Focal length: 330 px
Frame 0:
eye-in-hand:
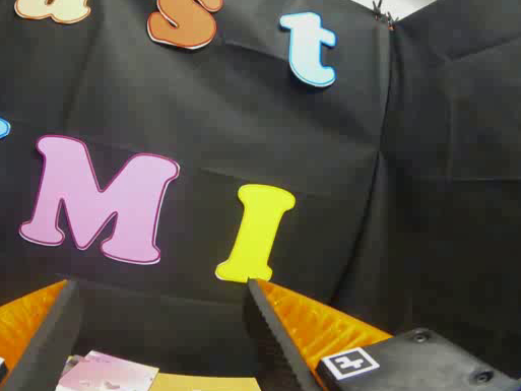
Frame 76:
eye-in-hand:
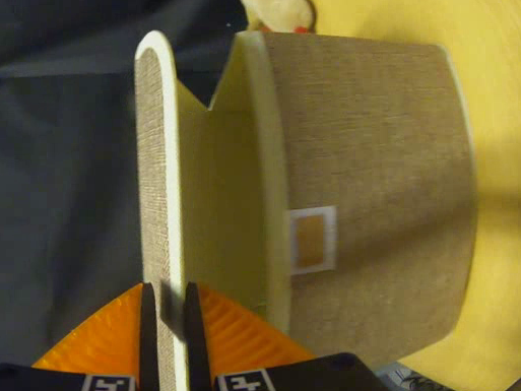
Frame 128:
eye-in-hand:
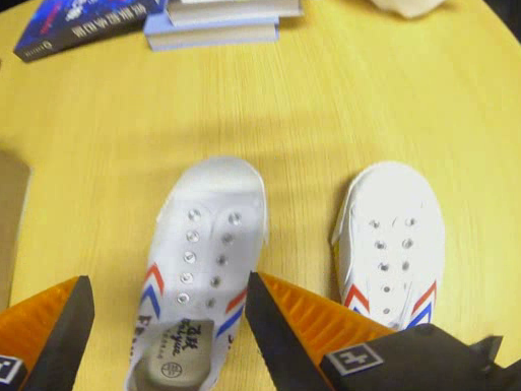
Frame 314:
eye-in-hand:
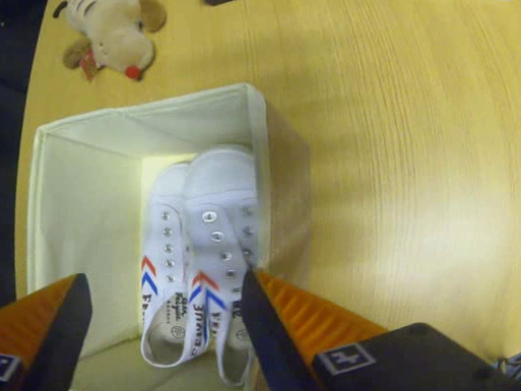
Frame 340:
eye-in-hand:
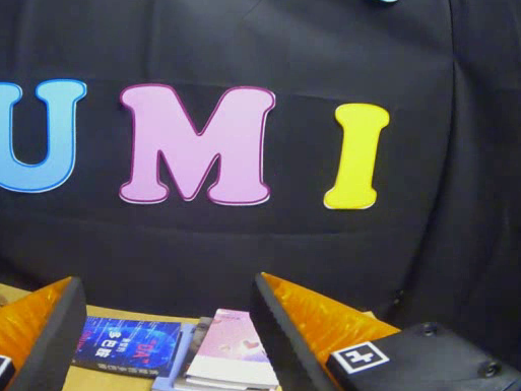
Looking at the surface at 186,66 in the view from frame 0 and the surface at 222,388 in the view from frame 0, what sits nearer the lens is the surface at 222,388 in the view from frame 0.
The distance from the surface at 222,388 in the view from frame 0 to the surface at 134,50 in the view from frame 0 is 101.3 centimetres.
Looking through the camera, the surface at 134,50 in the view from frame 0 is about 74.0 centimetres away.
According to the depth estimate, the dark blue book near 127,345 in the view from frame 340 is 54.4 centimetres from the camera.
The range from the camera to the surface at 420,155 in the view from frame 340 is 86.6 centimetres.
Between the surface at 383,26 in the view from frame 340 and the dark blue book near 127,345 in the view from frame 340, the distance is 104.4 centimetres.
